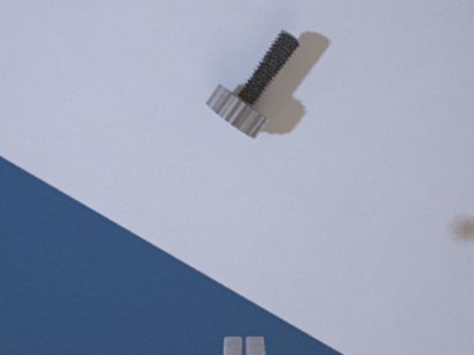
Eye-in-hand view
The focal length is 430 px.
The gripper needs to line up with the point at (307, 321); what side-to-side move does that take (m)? Approximately 0.035 m right.
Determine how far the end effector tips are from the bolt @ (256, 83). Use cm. Approximately 11.5 cm.
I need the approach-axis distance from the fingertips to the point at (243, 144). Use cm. Around 10.9 cm forward.
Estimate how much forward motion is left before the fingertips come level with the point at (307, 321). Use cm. Close to 10.9 cm.
